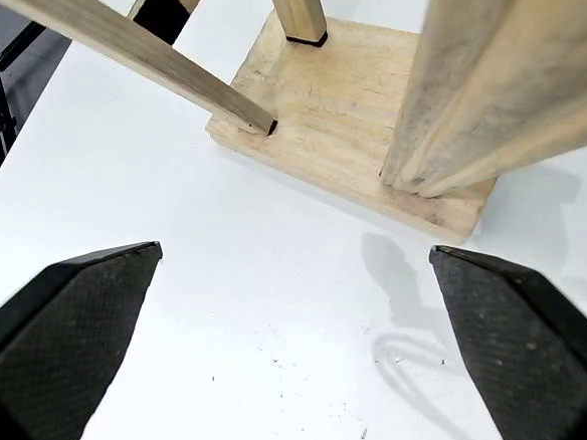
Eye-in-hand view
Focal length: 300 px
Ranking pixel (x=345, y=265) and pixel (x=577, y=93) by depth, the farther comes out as pixel (x=345, y=265).
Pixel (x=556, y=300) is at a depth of 0.057 m.
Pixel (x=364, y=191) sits 0.230 m from the camera.
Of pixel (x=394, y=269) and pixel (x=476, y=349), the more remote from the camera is pixel (x=394, y=269).
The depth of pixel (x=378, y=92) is 0.252 m.
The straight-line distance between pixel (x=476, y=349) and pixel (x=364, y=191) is 0.167 m.
